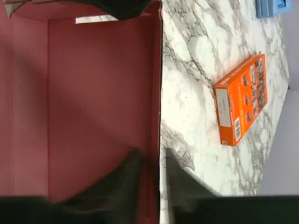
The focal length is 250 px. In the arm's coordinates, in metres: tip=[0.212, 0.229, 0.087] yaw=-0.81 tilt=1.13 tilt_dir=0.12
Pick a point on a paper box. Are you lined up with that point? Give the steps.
Paper box: pixel (96, 94)
Spot straight below the gripper: (151, 154)
Error right in the image ≈ -0.012 m
Error up in the image ≈ 0.036 m
Image right, in the arm's axes = (cos(yaw), sin(yaw)) = (cos(-0.81), sin(-0.81)) = (0.689, -0.724)
Image up, in the arm's axes = (-sin(yaw), cos(yaw)) = (0.724, 0.689)
Move = error right × image right + error up × image up = -0.012 × (0.689, -0.724) + 0.036 × (0.724, 0.689) = (0.018, 0.033) m
New position = tip + move = (0.212, 0.229) + (0.018, 0.033) = (0.230, 0.262) m
Length of the move = √(0.018² + 0.033²) = 0.038 m
Lined up (within 0.02 m)? 0.038 ≥ 0.02, so no
